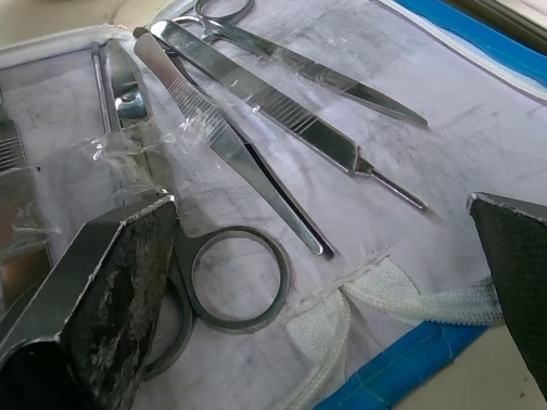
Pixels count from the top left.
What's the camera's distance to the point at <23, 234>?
0.11 m.
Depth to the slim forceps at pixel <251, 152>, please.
0.12 m.
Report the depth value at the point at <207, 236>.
0.10 m.
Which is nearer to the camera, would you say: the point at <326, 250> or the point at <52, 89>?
The point at <326, 250>.
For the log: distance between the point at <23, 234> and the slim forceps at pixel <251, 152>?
0.06 m.
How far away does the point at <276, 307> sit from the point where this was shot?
0.10 m.
